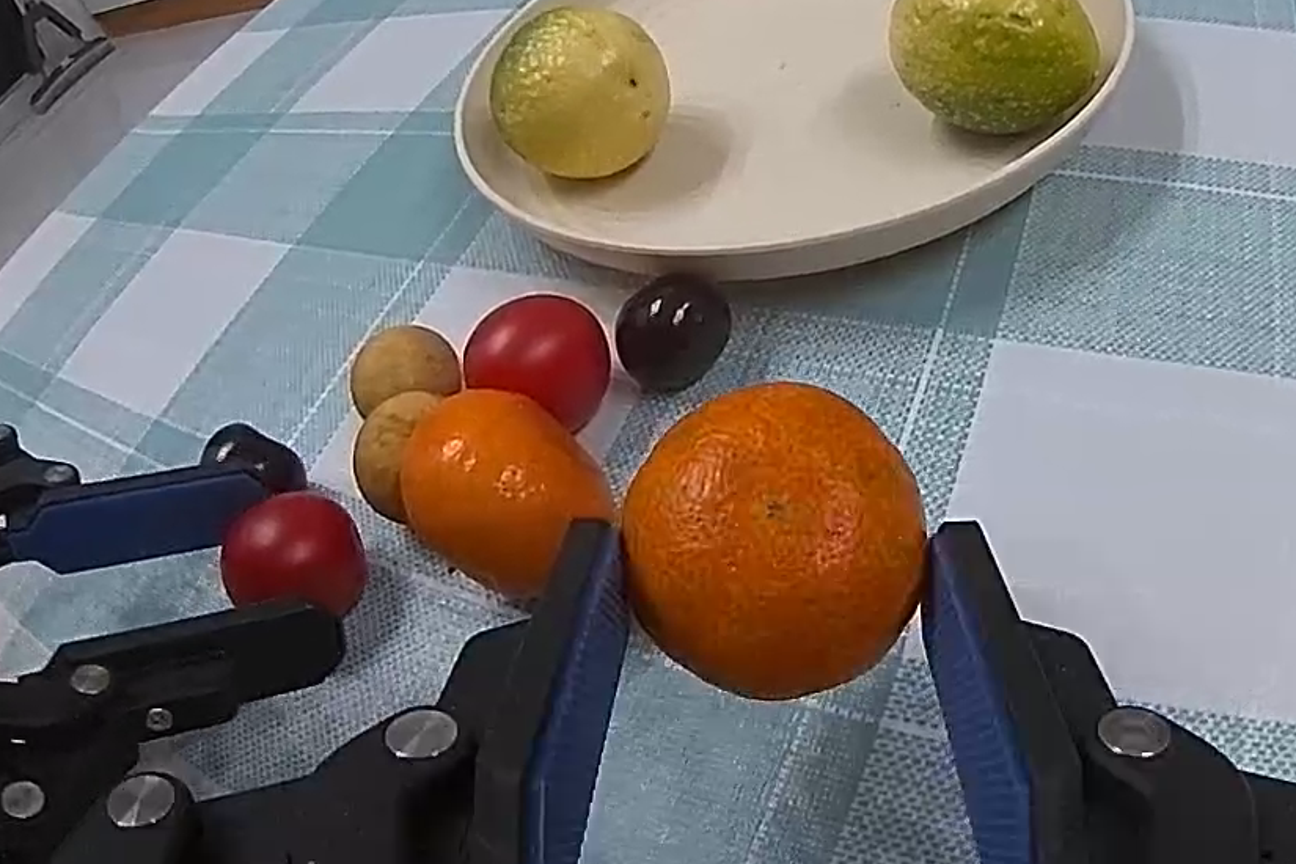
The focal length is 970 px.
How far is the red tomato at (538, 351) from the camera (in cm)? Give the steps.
Real size ≈ 3.2 cm
Endpoints: (477, 325), (609, 381)
Size in pixels = √((609 − 477)² + (381 − 325)²) = 143 px
Depth = focal length × real size / size in pixels = 970 × 3.2 / 143 = 21.7 cm
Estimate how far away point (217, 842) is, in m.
0.07
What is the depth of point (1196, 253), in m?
0.22
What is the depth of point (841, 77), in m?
0.29
